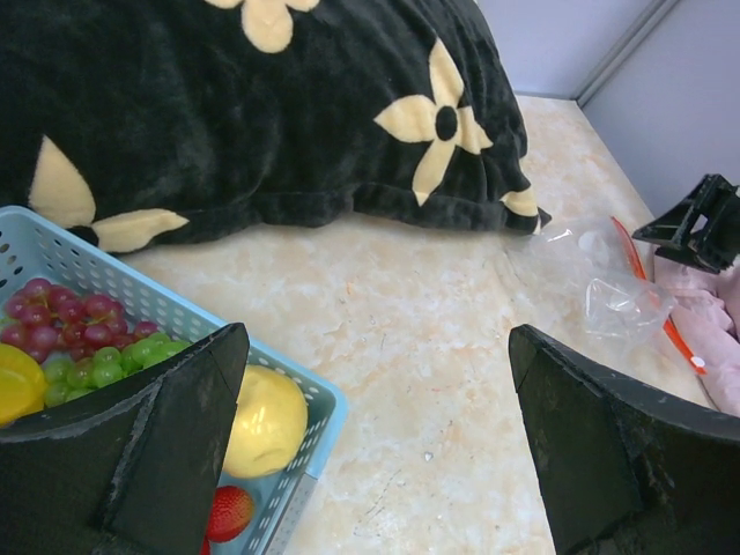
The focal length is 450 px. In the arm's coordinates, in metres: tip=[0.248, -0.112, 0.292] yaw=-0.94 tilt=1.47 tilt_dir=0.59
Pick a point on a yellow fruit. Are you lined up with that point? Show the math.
Yellow fruit: pixel (268, 430)
Where the gripper would land if lowered vertically: (281, 461)
Offset right in the image ≈ -0.013 m
Offset up in the image ≈ 0.014 m
Image right, in the arm's axes = (cos(yaw), sin(yaw)) = (cos(-0.94), sin(-0.94)) = (0.590, -0.808)
Image up, in the arm's axes = (-sin(yaw), cos(yaw)) = (0.808, 0.590)
Move = offset right · image right + offset up · image up = -0.013 · (0.590, -0.808) + 0.014 · (0.808, 0.590) = (0.004, 0.019) m
Target = tip + move = (0.248, -0.112) + (0.004, 0.019) = (0.252, -0.093) m
Distance to move = √(0.004² + 0.019²) = 0.019 m
Lined up (within 0.02 m)? 0.019 < 0.02, so yes
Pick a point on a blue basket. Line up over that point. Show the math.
Blue basket: pixel (37, 249)
Where the gripper would land if lowered vertically: (281, 461)
Offset right in the image ≈ -0.205 m
Offset up in the image ≈ 0.146 m
Image right, in the arm's axes = (cos(yaw), sin(yaw)) = (cos(-0.94), sin(-0.94)) = (0.590, -0.808)
Image up, in the arm's axes = (-sin(yaw), cos(yaw)) = (0.808, 0.590)
Move = offset right · image right + offset up · image up = -0.205 · (0.590, -0.808) + 0.146 · (0.808, 0.590) = (-0.003, 0.252) m
Target = tip + move = (0.248, -0.112) + (-0.003, 0.252) = (0.245, 0.140) m
Distance to move = √((-0.003)² + 0.252²) = 0.252 m
Lined up already (within 0.02 m)? 0.252 ≥ 0.02, so no
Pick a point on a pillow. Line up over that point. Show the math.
Pillow: pixel (163, 120)
Where the gripper would land if lowered vertically: (281, 461)
Offset right in the image ≈ -0.129 m
Offset up in the image ≈ 0.224 m
Image right, in the arm's axes = (cos(yaw), sin(yaw)) = (cos(-0.94), sin(-0.94)) = (0.590, -0.808)
Image up, in the arm's axes = (-sin(yaw), cos(yaw)) = (0.808, 0.590)
Move = offset right · image right + offset up · image up = -0.129 · (0.590, -0.808) + 0.224 · (0.808, 0.590) = (0.105, 0.236) m
Target = tip + move = (0.248, -0.112) + (0.105, 0.236) = (0.353, 0.124) m
Distance to move = √(0.105² + 0.236²) = 0.258 m
Lined up already (within 0.02 m)? 0.258 ≥ 0.02, so no
